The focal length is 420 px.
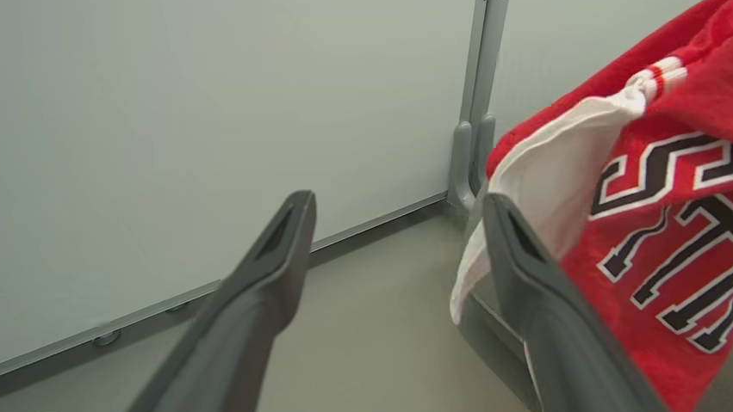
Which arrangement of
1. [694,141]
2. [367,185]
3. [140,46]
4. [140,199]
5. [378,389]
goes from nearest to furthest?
[694,141] < [140,46] < [140,199] < [378,389] < [367,185]

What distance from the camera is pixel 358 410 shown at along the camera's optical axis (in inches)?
23.54

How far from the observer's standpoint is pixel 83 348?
2.204ft

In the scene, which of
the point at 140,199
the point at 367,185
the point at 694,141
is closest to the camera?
the point at 694,141

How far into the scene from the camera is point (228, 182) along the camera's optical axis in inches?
23.87

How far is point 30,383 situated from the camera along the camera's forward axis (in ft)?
2.043

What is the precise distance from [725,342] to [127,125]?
1.846ft

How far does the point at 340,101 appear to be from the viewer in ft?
2.096

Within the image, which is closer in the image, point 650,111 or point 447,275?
point 650,111

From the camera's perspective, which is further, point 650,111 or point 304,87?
point 304,87

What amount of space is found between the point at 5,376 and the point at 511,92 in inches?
39.08

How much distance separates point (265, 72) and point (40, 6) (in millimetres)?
240

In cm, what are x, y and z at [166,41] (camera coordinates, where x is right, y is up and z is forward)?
(-22.5, 18.6, 46.9)

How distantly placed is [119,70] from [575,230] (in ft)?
1.590

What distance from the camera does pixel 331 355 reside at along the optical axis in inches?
26.22

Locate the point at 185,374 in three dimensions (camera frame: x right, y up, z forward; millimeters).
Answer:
(-26, -25, 63)

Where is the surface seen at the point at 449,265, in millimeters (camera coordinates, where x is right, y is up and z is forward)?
(165, -116, 825)

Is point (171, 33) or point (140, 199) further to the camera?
point (140, 199)

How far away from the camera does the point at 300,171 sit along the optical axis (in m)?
0.665

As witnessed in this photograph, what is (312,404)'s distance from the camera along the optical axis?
60.5 cm

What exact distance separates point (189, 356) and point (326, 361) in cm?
63.2

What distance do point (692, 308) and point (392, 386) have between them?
1.670 ft

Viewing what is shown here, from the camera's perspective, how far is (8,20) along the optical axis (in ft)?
1.264
